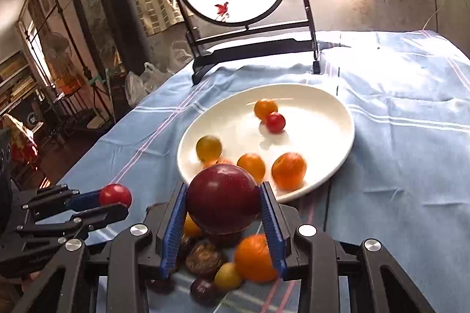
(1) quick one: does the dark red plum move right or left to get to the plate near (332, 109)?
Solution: right
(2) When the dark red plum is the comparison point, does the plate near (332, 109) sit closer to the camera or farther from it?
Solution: farther
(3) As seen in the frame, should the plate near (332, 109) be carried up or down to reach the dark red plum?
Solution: down
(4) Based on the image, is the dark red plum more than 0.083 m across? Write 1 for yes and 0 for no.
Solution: 0
